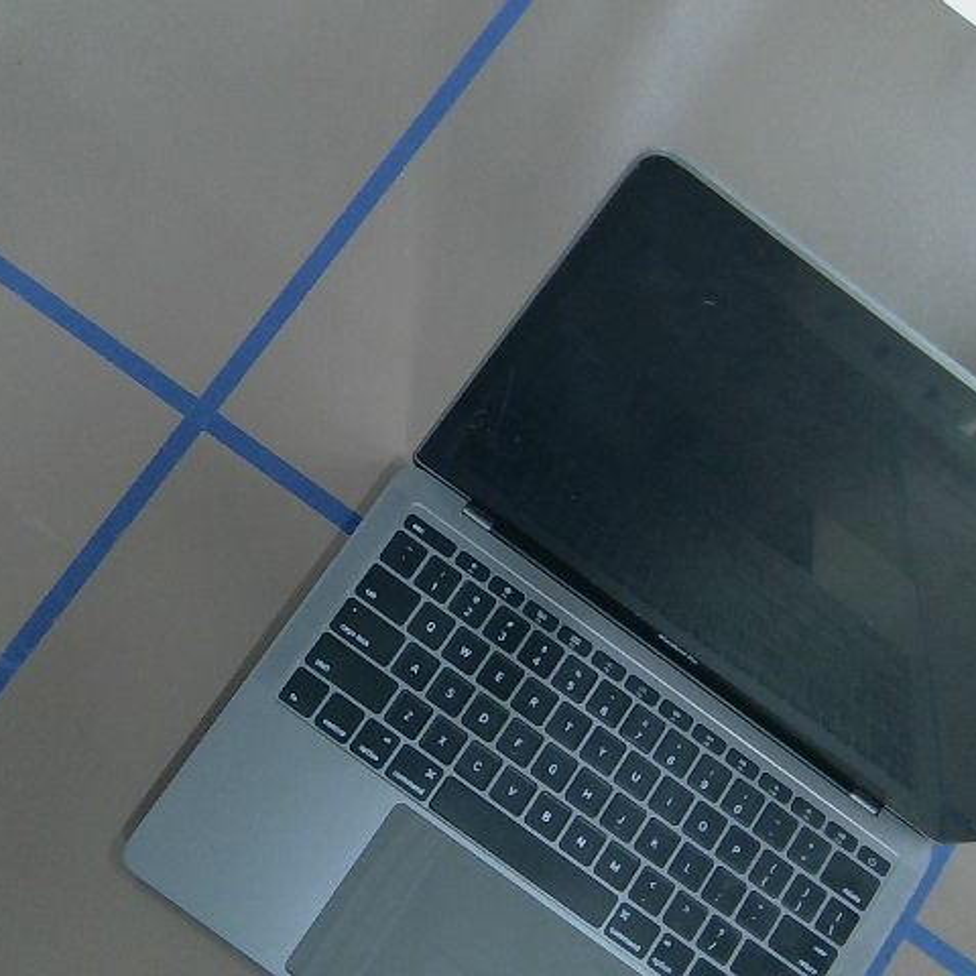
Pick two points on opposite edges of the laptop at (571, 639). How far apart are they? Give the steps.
True size: about 30.8 cm
Opposite edges: (382, 494), (908, 898)
Size in pixels = sqrt((908 - 382)^2 + (898 - 494)^2) = 663 px
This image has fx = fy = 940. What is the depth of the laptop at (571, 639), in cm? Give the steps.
Distance = focal length * true size / size in pixels = 940 * 30.8 / 663 = 43.7 cm
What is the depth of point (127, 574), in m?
0.421
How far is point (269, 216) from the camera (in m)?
0.443
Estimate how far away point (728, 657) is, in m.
0.422
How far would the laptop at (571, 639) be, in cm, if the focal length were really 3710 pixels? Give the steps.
Distance = focal length * true size / size in pixels = 3710 * 30.8 / 663 = 172.3 cm
